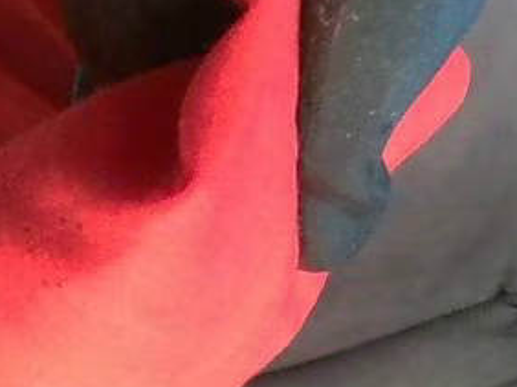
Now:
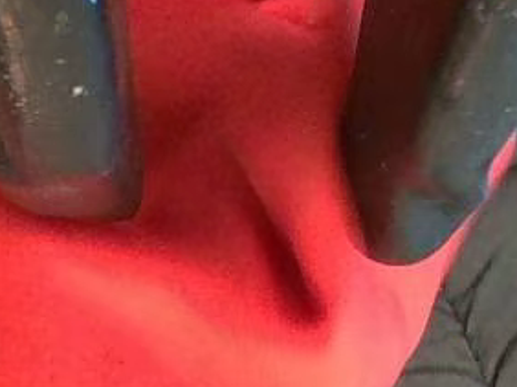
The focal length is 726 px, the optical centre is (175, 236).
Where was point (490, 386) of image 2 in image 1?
out of view
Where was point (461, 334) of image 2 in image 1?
out of view
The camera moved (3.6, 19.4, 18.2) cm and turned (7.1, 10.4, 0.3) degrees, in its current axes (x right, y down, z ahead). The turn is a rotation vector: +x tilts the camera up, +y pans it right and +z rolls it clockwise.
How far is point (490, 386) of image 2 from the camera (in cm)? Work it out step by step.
Same point in image 1: out of view, so can't triangulate
Estimated depth ~ 61.5 cm
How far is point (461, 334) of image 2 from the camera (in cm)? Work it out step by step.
Same point in image 1: out of view, so can't triangulate
Estimated depth ~ 63.3 cm
